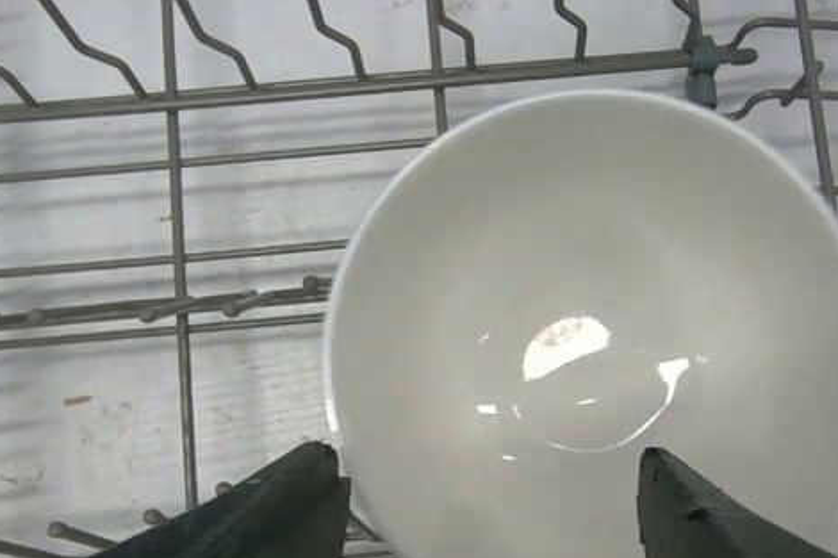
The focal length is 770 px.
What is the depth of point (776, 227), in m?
0.171
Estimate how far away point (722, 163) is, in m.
0.167
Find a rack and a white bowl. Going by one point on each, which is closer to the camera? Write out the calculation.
Rack: at (746, 77), depth: about 34.8 cm
White bowl: at (603, 303), depth: about 19.0 cm
Depths: 19.0 < 34.8
Closer: white bowl
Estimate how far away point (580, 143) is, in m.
0.166
